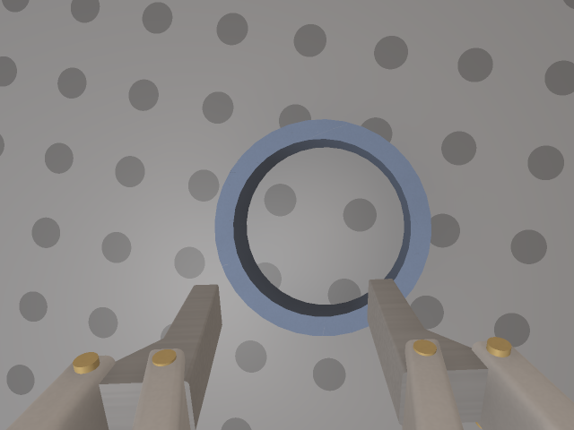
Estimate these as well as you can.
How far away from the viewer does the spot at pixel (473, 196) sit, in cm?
19.6
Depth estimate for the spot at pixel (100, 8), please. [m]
0.224
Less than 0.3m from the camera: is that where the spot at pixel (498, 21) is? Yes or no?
Yes
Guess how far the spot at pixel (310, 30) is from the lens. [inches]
8.2
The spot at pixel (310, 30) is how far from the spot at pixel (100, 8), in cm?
10.8
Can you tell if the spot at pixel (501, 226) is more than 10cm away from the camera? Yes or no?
Yes
